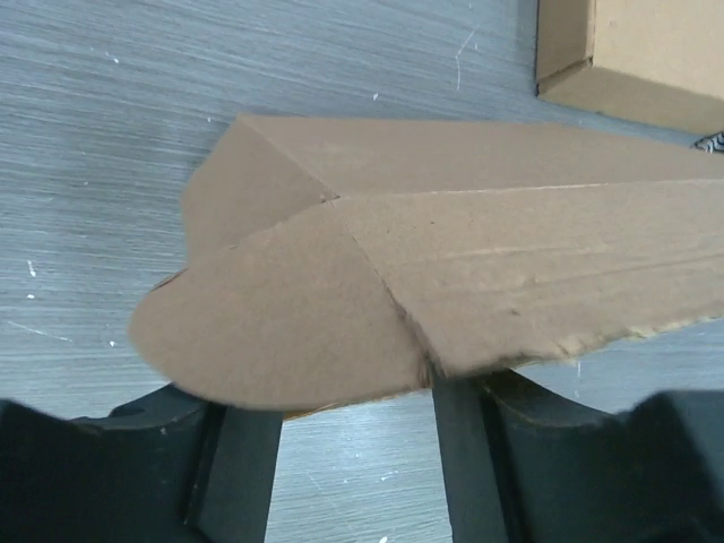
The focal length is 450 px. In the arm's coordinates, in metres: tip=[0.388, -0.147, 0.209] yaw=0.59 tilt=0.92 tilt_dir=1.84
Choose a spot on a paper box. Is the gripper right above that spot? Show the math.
Paper box: pixel (365, 251)
Going straight down, the gripper lands at: (257, 288)
Gap right in the picture ≈ -0.007 m, after correcting for the viewing angle (in raw pixels, the point is right of the landing spot)
Gap up in the picture ≈ 0.024 m
Picture right, in the arm's axes = (cos(yaw), sin(yaw)) = (cos(0.59), sin(0.59)) = (0.831, 0.556)
Picture up, in the arm's axes = (-sin(yaw), cos(yaw)) = (-0.556, 0.831)
Move = gap right * picture right + gap up * picture up = -0.007 * (0.831, 0.556) + 0.024 * (-0.556, 0.831) = (-0.019, 0.016) m
Goal = tip + move = (0.388, -0.147) + (-0.019, 0.016) = (0.369, -0.131) m
Length of the move = sqrt((-0.019)^2 + 0.016^2) = 0.025 m
Lined up (within 0.02 m)? 0.025 >= 0.02, so no
